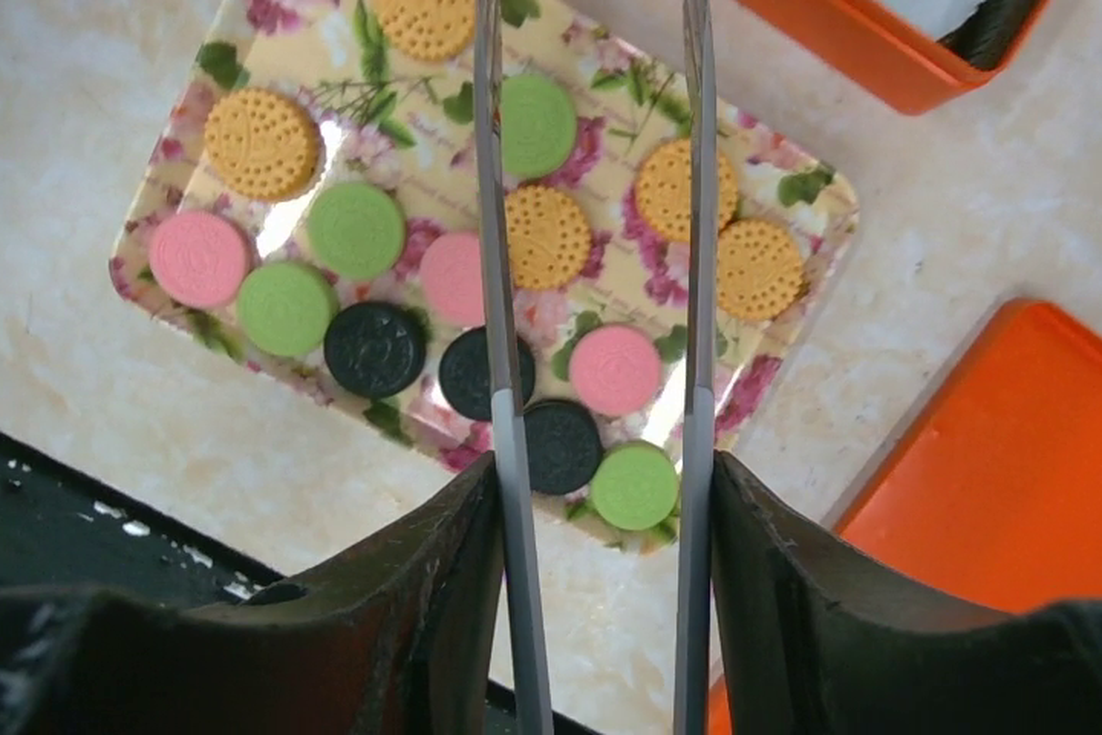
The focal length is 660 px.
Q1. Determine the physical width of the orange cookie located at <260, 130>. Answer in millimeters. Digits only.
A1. 50

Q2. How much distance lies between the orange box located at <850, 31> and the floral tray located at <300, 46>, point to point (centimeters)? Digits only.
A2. 24.5

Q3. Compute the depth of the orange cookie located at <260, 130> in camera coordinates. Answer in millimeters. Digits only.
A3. 293

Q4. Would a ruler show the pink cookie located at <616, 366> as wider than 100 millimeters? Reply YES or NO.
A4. NO

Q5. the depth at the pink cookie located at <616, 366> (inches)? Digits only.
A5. 12.7

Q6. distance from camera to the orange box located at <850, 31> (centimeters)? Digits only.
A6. 28.2

